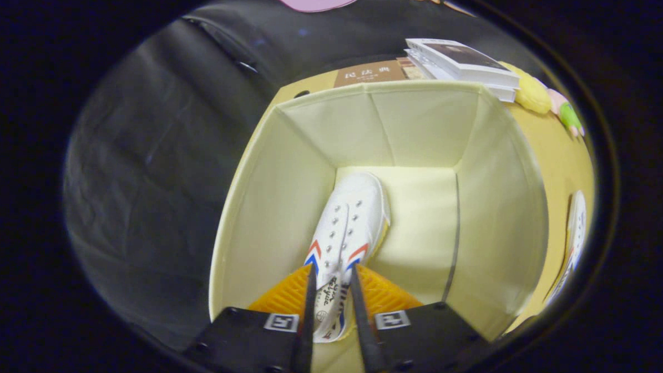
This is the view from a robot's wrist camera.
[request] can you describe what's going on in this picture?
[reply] a gripper with orange-yellow fingers is reaching into an open, cream-colored fabric bin that has a white sneaker in it. the bin sits on a yellowish surface with some books and a few colorful items around it. there's dark, wrinkled material off to the left.
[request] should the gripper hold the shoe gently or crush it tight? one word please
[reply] gently
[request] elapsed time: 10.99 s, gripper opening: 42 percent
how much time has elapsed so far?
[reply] 10.99 seconds have elapsed so far.
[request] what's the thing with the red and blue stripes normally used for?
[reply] wearing on your foot
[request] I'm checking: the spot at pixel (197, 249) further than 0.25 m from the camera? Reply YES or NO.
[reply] YES
